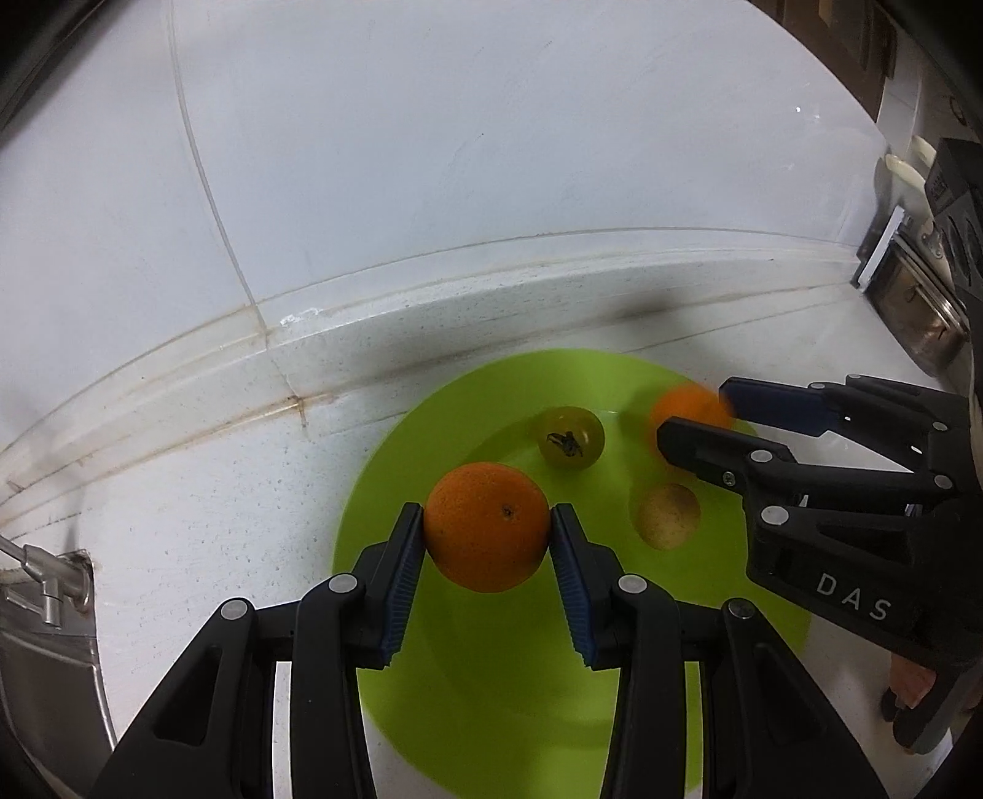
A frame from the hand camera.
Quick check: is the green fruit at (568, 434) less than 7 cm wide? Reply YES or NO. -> YES
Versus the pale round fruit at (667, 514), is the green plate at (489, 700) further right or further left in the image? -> left
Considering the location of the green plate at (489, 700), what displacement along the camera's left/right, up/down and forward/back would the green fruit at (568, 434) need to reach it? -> left by 3.3 cm, then down by 9.8 cm, then back by 4.3 cm
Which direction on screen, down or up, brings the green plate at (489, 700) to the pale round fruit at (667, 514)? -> up
